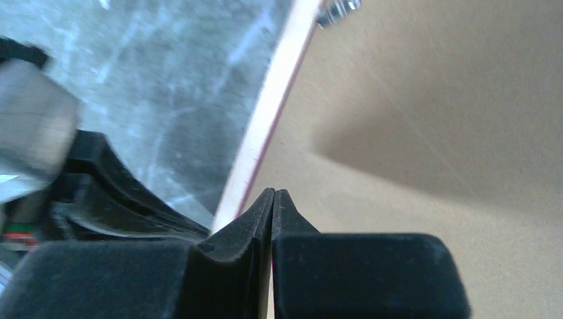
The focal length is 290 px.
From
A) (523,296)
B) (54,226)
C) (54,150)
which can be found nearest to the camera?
(54,150)

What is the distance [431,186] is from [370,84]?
6.9 cm

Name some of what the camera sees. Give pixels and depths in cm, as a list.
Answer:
- board (411, 100): 15.7 cm

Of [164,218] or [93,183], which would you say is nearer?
[93,183]

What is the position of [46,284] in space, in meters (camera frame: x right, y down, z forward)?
(-0.026, 0.013, 0.030)

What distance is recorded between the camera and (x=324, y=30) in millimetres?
163

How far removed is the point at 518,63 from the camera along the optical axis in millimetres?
136

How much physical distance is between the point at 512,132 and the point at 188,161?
22.5 centimetres

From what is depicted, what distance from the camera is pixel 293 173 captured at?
0.645 feet

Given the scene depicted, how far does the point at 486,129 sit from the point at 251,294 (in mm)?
150

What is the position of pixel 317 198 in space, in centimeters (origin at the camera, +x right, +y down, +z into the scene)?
(2.1, 2.7, 19.5)

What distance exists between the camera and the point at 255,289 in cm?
6.8

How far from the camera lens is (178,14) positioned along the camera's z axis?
0.21m

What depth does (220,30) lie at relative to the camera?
0.648 feet

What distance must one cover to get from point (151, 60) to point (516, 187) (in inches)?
10.33

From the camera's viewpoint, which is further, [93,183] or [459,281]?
[93,183]

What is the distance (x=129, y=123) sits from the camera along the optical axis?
0.26 meters

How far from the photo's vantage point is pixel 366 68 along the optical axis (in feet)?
0.53
